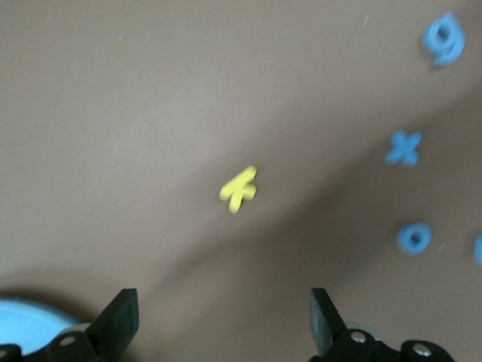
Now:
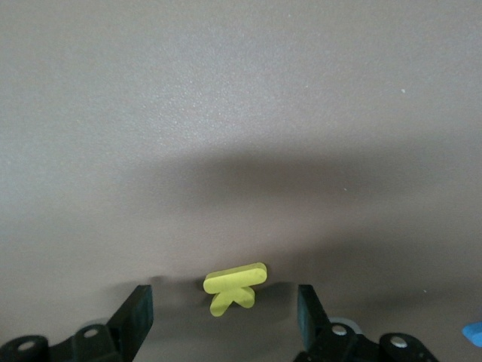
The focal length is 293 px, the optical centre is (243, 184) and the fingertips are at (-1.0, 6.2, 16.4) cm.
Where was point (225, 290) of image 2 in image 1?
[234, 193]
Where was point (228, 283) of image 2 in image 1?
[234, 187]
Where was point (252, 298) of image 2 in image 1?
[252, 190]
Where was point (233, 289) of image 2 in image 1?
[239, 191]
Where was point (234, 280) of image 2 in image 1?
[238, 184]
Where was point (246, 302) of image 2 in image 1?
[249, 196]
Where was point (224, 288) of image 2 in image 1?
[233, 192]
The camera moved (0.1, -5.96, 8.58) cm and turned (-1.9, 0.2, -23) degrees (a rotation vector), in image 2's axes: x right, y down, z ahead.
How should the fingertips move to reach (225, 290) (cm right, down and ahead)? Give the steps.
Match in image 1: (234, 193)
Lens distortion: small
Without the rotation = (234, 193) rotated by (1.9, -0.2, 23) degrees = (232, 179)
Shift in y = 179 - 290 = -111 px
Pixels from centre = 179 - 184 = -5 px
Depth = (focal length * move down - pixels from centre * move ahead) / shift = (293 * (-5.96) - (-5) * 8.58) / (-111) = (-1746.28 - (-42.9)) / (-111) = -1703.38 / (-111) = 15.3 cm
Right of the camera = (x - centre x) * depth / focal length = (225 - 243) * 15.3 / 293 = -0.9 cm
Down from the camera = (y - centre y) * depth / focal length = (290 - 184) * 15.3 / 293 = 5.5 cm
Offset = (right, down, depth) - fingertips = (-0.9, 5.5, 15.3) - (-1.0, 6.2, 16.4) = (0.1, -0.7, -1.1) cm
Is that point where the fingertips would close? yes
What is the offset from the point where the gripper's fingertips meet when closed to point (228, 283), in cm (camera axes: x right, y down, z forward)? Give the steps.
Match in image 1: (234, 187)
Lens distortion: small
Without the rotation = (234, 187) rotated by (1.9, -0.2, 23) degrees = (234, 174)
Shift in y = 174 - 283 = -109 px
Pixels from centre = 174 - 184 = -10 px
Depth = (focal length * move down - pixels from centre * move ahead) / shift = (293 * (-5.96) - (-10) * 8.58) / (-109) = (-1746.28 - (-85.8)) / (-109) = -1660.48 / (-109) = 15.2 cm
Right of the camera = (x - centre x) * depth / focal length = (228 - 243) * 15.2 / 293 = -0.8 cm
Down from the camera = (y - centre y) * depth / focal length = (283 - 184) * 15.2 / 293 = 5.1 cm
Offset = (right, down, depth) - fingertips = (-0.8, 5.1, 15.2) - (-1.0, 6.2, 16.4) = (0.2, -1.1, -1.2) cm
Is that point where the fingertips would close? maybe
